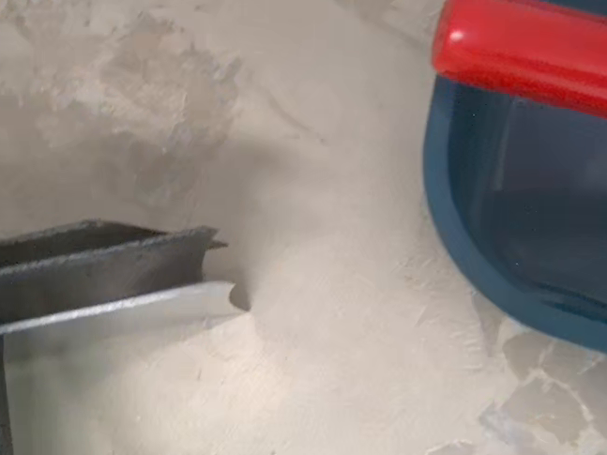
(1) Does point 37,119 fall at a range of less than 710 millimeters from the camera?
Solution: Yes
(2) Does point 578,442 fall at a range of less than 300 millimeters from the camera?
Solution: Yes
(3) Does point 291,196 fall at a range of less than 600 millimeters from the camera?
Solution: Yes
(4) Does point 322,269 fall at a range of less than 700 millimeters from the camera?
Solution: Yes
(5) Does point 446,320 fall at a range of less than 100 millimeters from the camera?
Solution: No
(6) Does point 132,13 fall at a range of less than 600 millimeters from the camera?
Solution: Yes
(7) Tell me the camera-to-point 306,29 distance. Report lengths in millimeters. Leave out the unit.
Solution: 304
